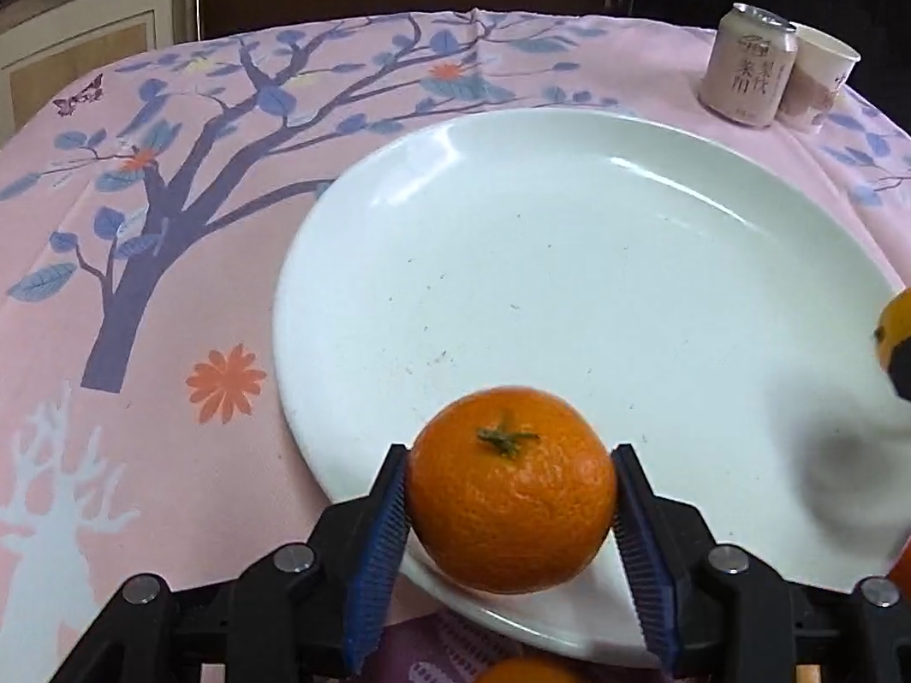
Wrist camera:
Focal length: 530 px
- What depth does the camera see the white plate at?
A: 0.476 m
B: 0.216 m
- B
- Can the hand, opened 0.07 m, get around the rough-skinned mandarin?
A: No
B: Yes
- B
- What's the camera depth reading for the rough-skinned mandarin?
A: 0.092 m
B: 0.137 m
C: 0.205 m
D: 0.306 m
- A
- how far is the rough-skinned mandarin located at [514, 490] from the white plate located at [561, 281] in real life
A: 0.013 m
B: 0.062 m
C: 0.028 m
D: 0.135 m
- D
